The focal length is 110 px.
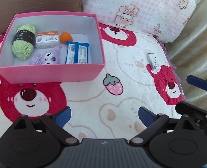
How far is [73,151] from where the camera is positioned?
51mm

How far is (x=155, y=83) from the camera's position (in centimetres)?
43.0

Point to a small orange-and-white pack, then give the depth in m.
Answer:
(47, 39), 0.317 m

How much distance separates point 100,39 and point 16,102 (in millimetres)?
302

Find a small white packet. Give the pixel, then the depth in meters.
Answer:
(153, 61), 0.455 meters

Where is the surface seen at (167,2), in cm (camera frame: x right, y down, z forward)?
(30.7, -39.0, 36.4)

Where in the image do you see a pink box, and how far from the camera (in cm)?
(50, 73), 25.5 cm

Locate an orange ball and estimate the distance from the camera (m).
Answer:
(66,37), 0.341 m

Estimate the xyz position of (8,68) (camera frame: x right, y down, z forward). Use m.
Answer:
(-0.217, -0.033, 0.187)

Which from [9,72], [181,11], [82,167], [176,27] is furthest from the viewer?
[176,27]

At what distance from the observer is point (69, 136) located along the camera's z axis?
6.5 cm

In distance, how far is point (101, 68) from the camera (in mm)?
279

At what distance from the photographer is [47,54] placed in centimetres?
29.7

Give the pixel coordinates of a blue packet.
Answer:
[77,52]

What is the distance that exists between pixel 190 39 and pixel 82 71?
0.81 metres

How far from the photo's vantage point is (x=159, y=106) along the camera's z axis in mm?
391

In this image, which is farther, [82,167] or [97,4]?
[97,4]

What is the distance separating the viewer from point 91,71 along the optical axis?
0.29 meters

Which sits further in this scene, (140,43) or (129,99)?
(140,43)

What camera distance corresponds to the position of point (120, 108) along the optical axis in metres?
0.35

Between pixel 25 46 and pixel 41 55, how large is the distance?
62mm

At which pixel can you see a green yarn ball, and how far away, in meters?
[23, 41], 0.252 meters

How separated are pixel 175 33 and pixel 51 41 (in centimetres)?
69.1
